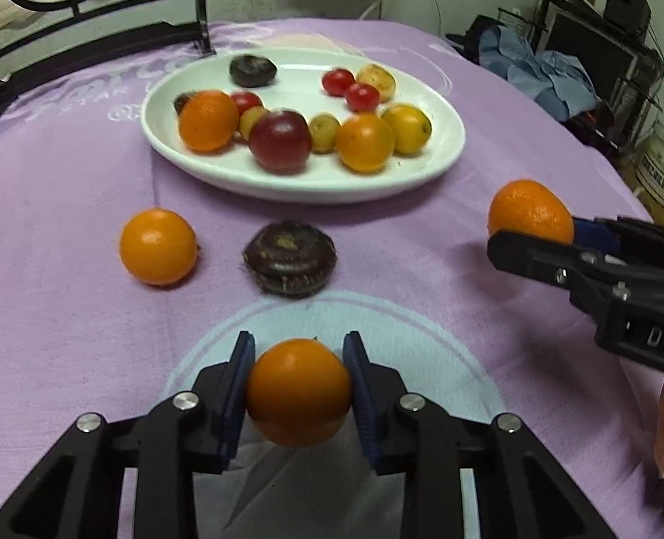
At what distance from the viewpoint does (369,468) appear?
113mm

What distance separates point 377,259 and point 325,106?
0.563 ft

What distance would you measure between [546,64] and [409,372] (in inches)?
50.82

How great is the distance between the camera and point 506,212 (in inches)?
5.19

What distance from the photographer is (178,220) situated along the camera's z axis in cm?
14.0

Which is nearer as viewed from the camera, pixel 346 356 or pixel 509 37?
pixel 346 356

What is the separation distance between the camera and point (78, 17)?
22.1cm

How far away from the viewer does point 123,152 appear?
20.2 centimetres

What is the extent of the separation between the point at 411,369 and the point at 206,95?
0.201m

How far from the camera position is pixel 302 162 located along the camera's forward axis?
19.1cm

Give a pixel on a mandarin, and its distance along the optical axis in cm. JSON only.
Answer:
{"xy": [531, 211], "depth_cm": 12.5}

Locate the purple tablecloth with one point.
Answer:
(4,291)

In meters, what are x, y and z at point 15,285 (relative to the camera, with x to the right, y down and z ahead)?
(-0.184, 0.013, 0.126)

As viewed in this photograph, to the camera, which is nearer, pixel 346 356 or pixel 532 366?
pixel 346 356

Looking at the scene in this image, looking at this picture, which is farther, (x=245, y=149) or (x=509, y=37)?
(x=509, y=37)

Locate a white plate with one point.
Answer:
(437, 163)

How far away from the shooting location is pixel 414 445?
0.069 metres

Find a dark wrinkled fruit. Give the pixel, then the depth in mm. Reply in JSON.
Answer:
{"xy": [290, 264], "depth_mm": 142}

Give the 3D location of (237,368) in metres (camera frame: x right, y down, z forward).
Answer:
(-0.028, 0.031, 0.094)

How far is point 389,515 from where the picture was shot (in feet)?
0.332

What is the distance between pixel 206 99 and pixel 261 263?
125 millimetres
